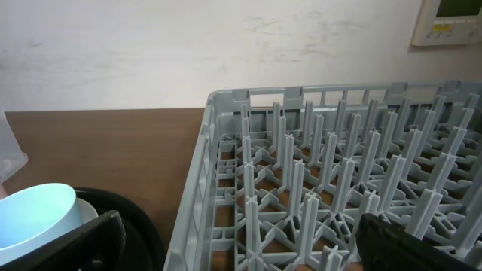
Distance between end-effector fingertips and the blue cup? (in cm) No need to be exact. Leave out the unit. 24
